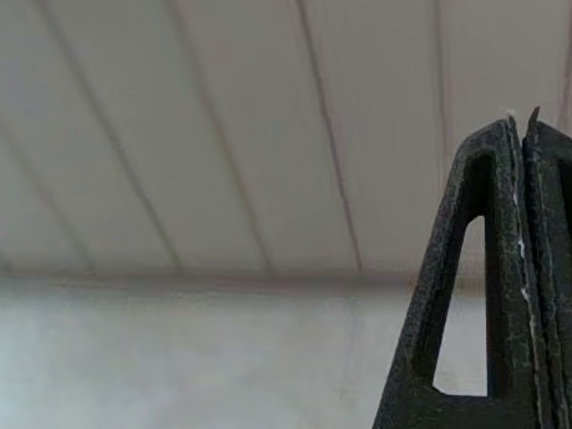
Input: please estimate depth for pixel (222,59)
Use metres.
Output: approx. 0.815 m
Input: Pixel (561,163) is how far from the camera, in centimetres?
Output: approx. 11.0 cm
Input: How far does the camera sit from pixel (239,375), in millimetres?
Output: approx. 1076 mm
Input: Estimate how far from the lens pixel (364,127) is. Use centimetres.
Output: approx. 85.7 cm
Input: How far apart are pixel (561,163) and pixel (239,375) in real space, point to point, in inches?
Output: approx. 39.1 in
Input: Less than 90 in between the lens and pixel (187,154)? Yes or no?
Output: yes
